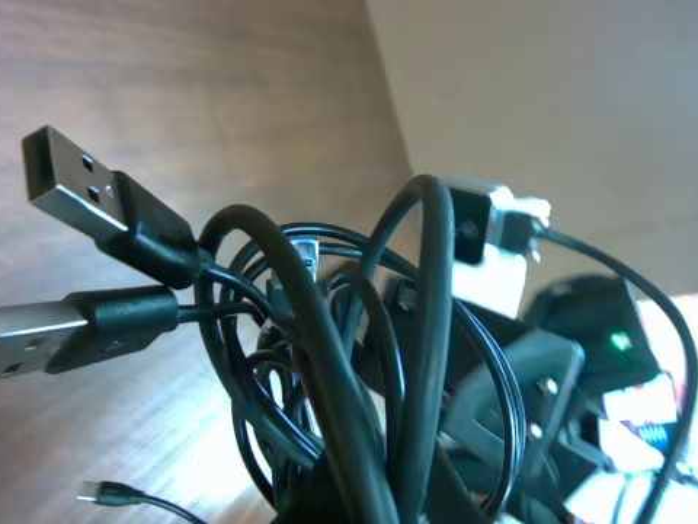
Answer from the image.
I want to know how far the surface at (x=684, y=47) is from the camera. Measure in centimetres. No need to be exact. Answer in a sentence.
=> I'd estimate 65cm.
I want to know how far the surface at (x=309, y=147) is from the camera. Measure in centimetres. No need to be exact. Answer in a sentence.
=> I'd estimate 56cm.
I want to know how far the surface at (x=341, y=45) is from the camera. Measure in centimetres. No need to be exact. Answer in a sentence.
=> I'd estimate 68cm.
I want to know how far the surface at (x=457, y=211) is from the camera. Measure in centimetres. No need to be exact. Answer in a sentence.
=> I'd estimate 25cm.
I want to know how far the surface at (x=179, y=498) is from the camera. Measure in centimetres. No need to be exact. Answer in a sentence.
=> I'd estimate 34cm.
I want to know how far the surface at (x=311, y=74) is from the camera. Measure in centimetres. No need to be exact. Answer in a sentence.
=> I'd estimate 60cm.
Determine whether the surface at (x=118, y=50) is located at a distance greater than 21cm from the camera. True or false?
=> True
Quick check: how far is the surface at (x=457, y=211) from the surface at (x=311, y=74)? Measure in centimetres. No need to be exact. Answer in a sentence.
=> The distance is about 42cm.
